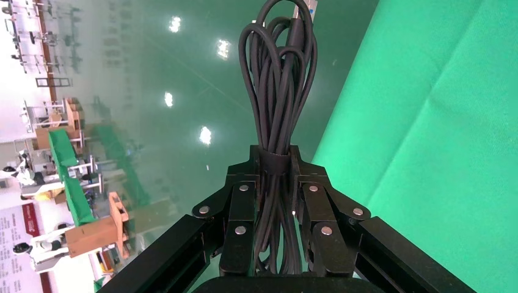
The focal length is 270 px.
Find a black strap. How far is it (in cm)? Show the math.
Pixel: (274, 162)
Opposite edges: (270, 174), (275, 153)
Size in the image = sqrt((275 - 270)^2 + (174 - 153)^2) = 22 px
Physical size ≈ 1.2 cm
Distance = focal length * physical size / size in the image = 270 * 1.2 / 22 = 14.7 cm
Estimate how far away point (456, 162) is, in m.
0.33
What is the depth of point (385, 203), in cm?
40.2
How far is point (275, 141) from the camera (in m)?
0.15
